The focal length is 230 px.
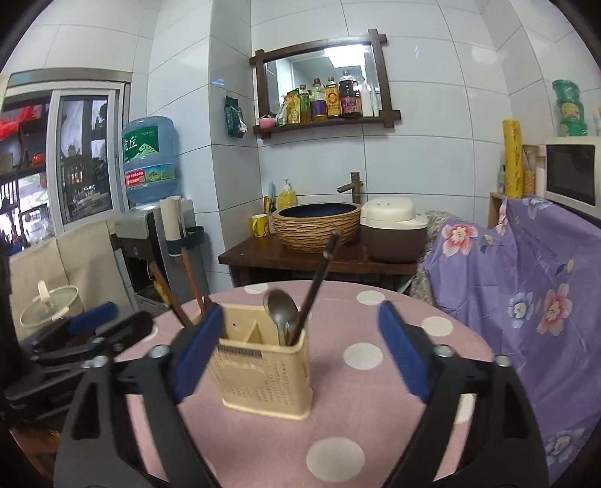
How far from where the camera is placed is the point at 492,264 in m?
0.568

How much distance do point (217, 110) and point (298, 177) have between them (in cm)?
56.0

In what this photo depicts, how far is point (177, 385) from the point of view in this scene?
0.065 meters

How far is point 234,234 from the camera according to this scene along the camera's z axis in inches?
42.42

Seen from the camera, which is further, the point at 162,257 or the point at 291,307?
the point at 162,257

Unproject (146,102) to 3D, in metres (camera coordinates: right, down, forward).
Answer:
(-0.887, -0.809, 0.923)

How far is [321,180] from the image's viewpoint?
1180 mm

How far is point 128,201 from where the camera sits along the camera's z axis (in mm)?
963

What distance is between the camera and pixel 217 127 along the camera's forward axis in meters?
0.898

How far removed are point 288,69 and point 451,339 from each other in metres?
1.405

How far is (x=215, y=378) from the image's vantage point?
0.252 meters

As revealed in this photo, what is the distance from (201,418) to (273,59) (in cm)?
152.8

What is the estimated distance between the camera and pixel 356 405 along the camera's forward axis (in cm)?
26.8

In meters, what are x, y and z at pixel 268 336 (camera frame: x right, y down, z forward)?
(-0.042, 0.122, 0.284)

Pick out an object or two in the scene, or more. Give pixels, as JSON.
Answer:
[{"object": "purple floral cloth", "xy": [527, 270]}]

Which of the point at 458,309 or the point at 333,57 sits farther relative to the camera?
the point at 333,57

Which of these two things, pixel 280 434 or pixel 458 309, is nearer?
pixel 280 434

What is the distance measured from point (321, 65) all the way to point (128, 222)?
1235mm
